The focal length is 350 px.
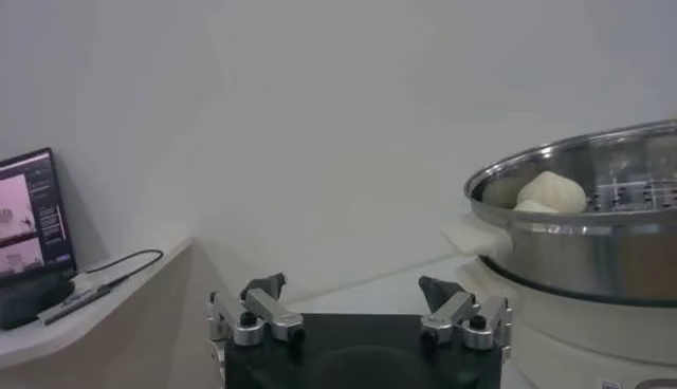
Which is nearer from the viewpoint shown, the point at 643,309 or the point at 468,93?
the point at 643,309

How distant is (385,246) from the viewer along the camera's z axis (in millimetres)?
718

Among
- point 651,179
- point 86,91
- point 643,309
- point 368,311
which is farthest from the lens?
point 86,91

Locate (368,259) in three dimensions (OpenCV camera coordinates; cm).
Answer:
(5.9, 13.2, 72.3)

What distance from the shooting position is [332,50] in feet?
2.140

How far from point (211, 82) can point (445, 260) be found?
58.2 cm

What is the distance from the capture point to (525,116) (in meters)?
0.660

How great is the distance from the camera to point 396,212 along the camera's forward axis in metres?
0.705

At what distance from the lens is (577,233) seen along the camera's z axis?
0.866 ft

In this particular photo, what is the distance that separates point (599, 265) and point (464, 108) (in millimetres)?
461

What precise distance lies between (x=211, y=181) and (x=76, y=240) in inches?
12.48

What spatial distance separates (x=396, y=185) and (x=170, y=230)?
1.554ft

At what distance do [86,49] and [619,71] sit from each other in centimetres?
99.7

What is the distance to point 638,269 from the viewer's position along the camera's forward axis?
246 mm

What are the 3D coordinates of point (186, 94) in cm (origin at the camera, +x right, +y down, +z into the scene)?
(-29.8, -19.6, 67.2)

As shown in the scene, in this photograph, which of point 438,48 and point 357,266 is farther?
point 357,266

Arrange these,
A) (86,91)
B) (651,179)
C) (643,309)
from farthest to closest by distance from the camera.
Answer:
(86,91) > (651,179) > (643,309)

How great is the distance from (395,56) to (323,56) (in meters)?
0.135

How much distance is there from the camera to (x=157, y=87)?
26.38 inches

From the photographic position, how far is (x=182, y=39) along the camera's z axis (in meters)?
0.654

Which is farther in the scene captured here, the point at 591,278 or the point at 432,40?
the point at 432,40

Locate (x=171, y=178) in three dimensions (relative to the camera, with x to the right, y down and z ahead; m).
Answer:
(-0.340, -0.036, 0.701)

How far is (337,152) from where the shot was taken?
68.6 cm
